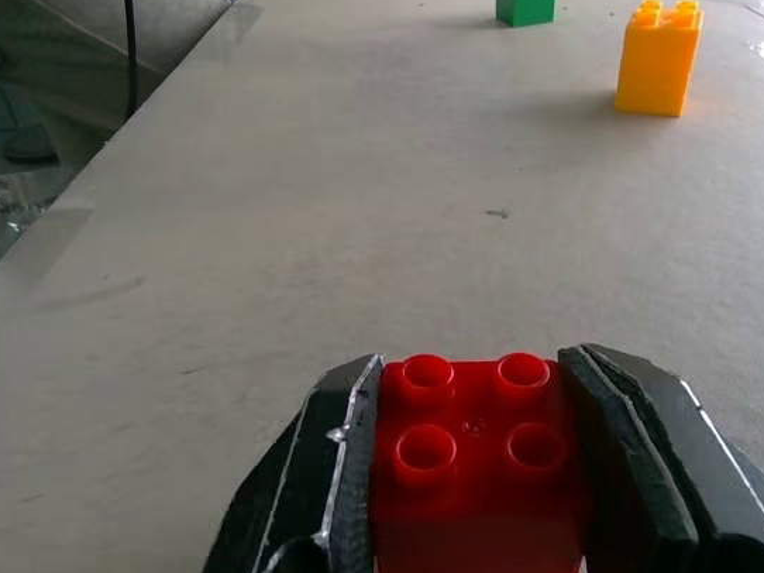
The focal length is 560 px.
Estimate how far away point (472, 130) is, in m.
0.248
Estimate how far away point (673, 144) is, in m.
0.225
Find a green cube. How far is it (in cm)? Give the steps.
Location: (533, 10)
Edges: (497, 8), (553, 10)
Size in pixels = √((553 − 497)² + (10 − 8)²) = 56 px
Physical size ≈ 3.6 cm
Distance = focal length × physical size ÷ size in pixels = 560 × 3.6 ÷ 56 = 36.0 cm
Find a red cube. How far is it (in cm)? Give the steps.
Location: (482, 498)
Edges: (371, 495), (588, 492)
Size in pixels = √((588 − 371)² + (495 − 492)²) = 217 px
Physical size ≈ 2.9 cm
Distance = focal length × physical size ÷ size in pixels = 560 × 2.9 ÷ 217 = 7.5 cm
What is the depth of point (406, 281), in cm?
17.3
